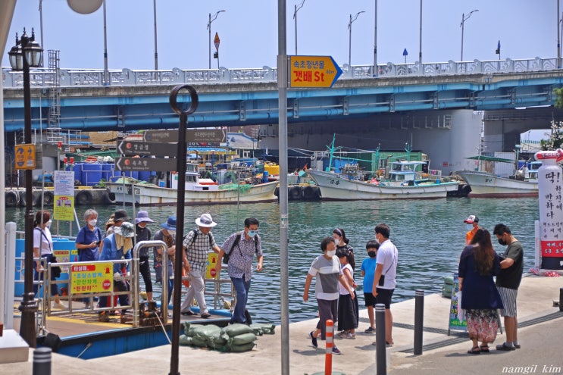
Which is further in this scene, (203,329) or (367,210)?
(367,210)

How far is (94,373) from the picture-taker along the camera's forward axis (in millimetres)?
10820

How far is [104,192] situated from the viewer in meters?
63.7

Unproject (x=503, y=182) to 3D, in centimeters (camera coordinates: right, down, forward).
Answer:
(2077, -50, 7931)

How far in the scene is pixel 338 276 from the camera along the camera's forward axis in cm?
1325

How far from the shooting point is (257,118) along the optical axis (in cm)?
7225

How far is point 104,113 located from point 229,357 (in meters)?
54.2

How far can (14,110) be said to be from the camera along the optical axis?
59.5 metres

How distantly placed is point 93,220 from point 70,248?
5.50ft

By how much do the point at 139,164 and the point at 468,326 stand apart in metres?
5.38

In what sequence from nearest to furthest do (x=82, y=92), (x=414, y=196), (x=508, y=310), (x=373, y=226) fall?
(x=508, y=310) → (x=373, y=226) → (x=82, y=92) → (x=414, y=196)

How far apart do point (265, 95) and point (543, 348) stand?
58121 millimetres

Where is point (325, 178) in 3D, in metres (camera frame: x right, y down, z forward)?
(3.76, -0.78, 72.50)

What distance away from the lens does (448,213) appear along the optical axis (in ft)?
197

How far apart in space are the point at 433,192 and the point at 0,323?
66.9 metres

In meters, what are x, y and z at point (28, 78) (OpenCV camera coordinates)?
(-4.33, -1.87, 14.51)

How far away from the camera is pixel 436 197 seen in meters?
76.6

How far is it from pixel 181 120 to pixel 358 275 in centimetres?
1888

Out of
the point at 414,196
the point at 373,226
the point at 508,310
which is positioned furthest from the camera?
the point at 414,196

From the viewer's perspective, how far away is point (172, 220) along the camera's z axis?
1570 centimetres

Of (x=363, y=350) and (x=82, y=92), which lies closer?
(x=363, y=350)

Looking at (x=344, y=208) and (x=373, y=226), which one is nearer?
(x=373, y=226)

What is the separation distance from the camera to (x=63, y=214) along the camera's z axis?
19.0 meters
